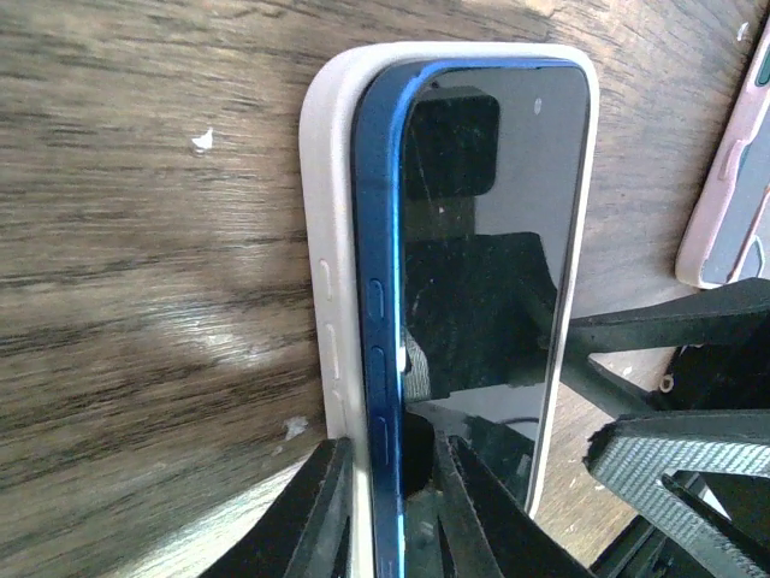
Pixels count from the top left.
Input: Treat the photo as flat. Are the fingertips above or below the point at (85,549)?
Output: Above.
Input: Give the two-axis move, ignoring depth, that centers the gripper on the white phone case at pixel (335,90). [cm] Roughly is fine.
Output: Left 1 cm, then up 7 cm.
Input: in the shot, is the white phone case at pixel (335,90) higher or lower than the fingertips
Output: Higher.
